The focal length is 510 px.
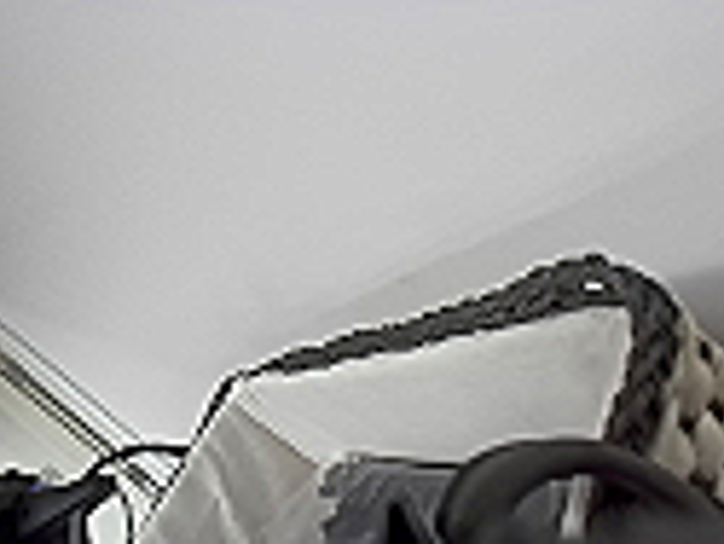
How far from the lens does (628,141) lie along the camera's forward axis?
0.983 ft

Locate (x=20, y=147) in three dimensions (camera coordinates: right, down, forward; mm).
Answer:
(-454, -165, 660)

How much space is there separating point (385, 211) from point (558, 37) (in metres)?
0.178

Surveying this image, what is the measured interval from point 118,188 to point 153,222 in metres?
0.057

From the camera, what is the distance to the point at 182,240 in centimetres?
60.5

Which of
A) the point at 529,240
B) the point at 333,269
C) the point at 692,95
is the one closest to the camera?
the point at 692,95

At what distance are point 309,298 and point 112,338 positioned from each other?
1.912ft

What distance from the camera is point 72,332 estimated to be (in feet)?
3.402

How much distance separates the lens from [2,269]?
99.6 centimetres

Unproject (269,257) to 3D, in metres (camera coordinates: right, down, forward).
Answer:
(-0.098, -0.015, 0.536)

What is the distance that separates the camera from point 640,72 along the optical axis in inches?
10.77

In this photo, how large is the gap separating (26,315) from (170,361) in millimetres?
503

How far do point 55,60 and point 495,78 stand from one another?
46.1 cm

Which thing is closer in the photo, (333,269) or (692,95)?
(692,95)

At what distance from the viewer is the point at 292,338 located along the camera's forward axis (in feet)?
2.027

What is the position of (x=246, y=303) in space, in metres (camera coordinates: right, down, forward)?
(-0.143, 0.039, 0.621)

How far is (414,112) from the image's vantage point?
0.348 m

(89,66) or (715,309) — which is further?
(89,66)

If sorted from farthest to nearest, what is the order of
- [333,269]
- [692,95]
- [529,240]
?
[333,269] → [529,240] → [692,95]

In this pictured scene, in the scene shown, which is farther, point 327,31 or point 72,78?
point 72,78

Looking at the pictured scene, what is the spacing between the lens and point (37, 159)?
65.7cm

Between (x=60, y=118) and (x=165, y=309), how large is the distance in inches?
11.61

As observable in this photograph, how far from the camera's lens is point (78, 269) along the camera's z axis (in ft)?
2.659
